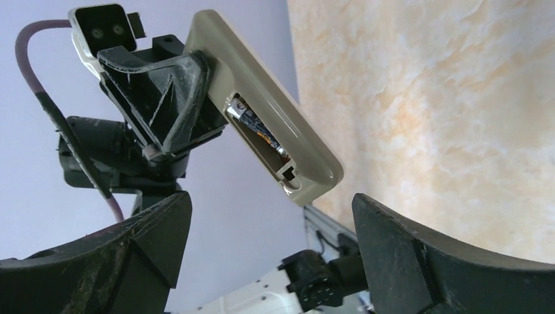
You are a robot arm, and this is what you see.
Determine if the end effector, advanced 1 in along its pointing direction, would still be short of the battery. yep
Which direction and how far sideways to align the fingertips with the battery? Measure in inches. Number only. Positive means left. +0.7
